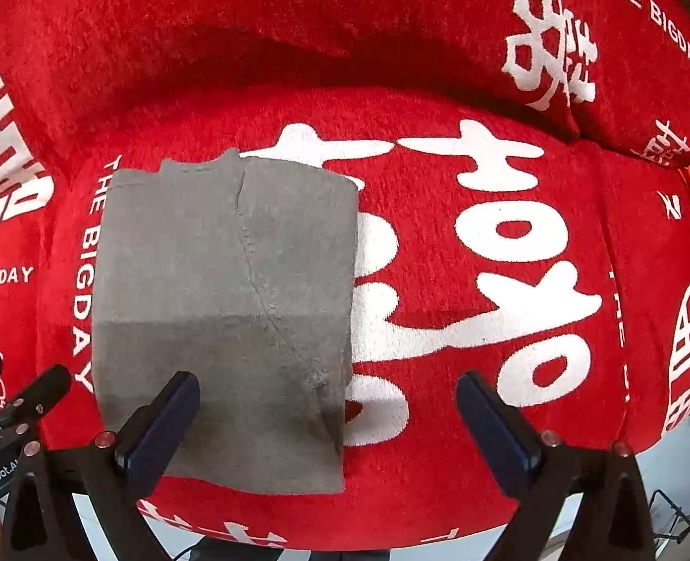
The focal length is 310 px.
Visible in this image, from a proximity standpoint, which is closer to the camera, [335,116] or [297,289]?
[297,289]

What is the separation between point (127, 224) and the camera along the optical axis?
0.22m

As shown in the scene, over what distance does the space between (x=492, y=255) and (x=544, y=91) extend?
0.22m

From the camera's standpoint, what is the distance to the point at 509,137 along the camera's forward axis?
0.30 meters

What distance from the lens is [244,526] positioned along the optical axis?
0.700ft

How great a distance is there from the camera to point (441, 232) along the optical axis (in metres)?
0.26

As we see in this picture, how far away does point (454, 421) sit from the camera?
221 millimetres

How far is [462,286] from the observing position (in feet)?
0.81

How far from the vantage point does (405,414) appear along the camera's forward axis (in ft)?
0.73

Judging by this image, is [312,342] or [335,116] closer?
[312,342]

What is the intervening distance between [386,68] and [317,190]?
0.17m

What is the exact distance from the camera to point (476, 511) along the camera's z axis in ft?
0.67

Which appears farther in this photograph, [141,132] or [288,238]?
[141,132]

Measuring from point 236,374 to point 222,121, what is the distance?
11.16 inches

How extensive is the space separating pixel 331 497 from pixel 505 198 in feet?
1.06

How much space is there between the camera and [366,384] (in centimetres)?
22.7

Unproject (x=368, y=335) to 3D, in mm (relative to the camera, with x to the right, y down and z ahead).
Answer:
(19, 42, 236)

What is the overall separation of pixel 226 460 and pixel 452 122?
38.9 cm

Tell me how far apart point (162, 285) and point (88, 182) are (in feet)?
0.87

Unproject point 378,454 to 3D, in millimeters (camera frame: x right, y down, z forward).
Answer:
(28, 138, 217)

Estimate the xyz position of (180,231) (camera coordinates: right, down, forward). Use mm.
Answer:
(-131, -40, 220)
